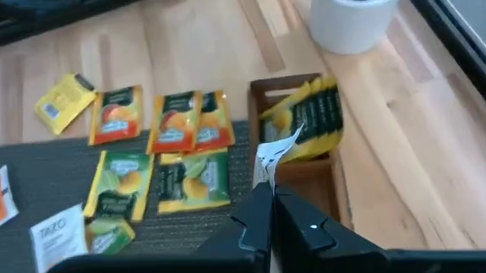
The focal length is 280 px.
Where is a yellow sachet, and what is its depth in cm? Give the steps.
Pixel: (70, 96)
Edge pixels: (44, 122), (85, 80)
Span in the image = sqrt((85 - 44)**2 + (122 - 80)**2) = 59 px
Physical span ~ 7.5 cm
Depth = focal length * physical span / span in the image = 280 * 7.5 / 59 = 35.6 cm
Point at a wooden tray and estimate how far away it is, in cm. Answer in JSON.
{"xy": [313, 177], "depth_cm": 25.7}
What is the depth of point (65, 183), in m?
0.318
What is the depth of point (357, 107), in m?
0.309
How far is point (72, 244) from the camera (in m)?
0.284
